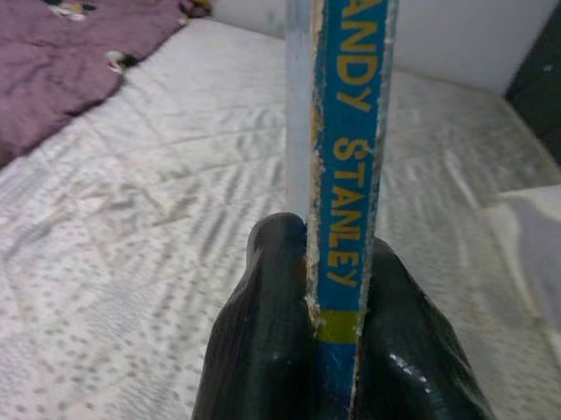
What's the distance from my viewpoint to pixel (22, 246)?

Its depth is about 496 millimeters.

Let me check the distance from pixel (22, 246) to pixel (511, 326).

Just about 678 millimeters.

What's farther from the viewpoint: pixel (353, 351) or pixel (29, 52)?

The more distant is pixel (29, 52).

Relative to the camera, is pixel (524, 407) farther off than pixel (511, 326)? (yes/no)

No

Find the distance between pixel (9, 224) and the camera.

Its depth is about 519 millimeters.

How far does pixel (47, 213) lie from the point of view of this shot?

544 millimeters, roughly.

